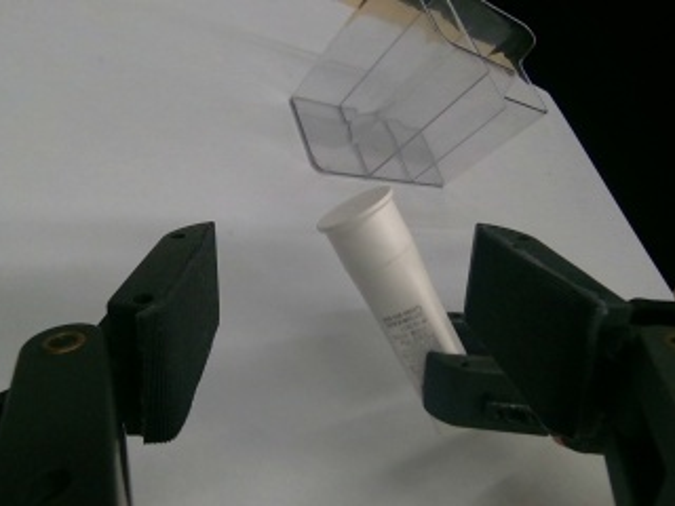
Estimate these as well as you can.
Q: So how far away from us is the spot at (444,60) in this picture? Answer in centimeters.
A: Roughly 21.3cm.
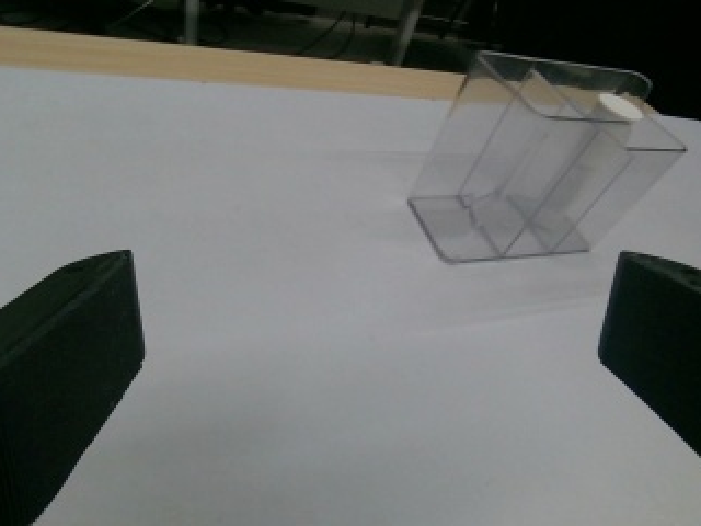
Q: So how far away from us is the spot at (169,169) in this picture? Answer in centimeters.
A: Roughly 27.3cm.
